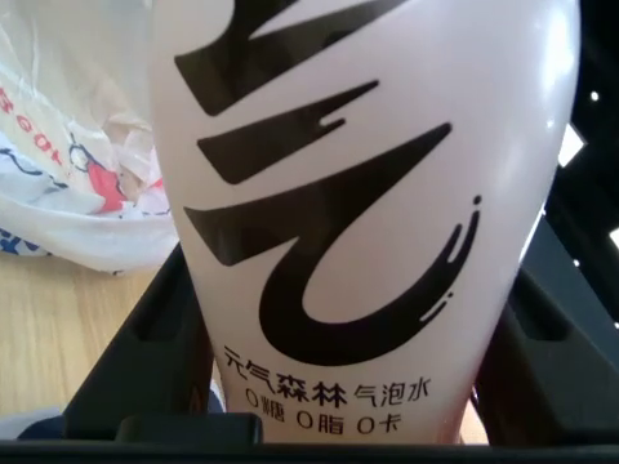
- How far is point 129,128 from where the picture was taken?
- 38.1 cm
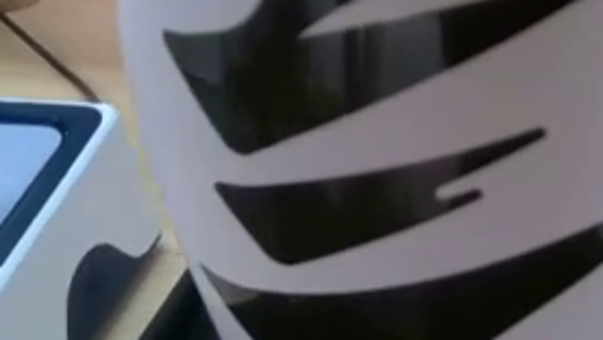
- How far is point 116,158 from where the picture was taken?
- 28.4 cm
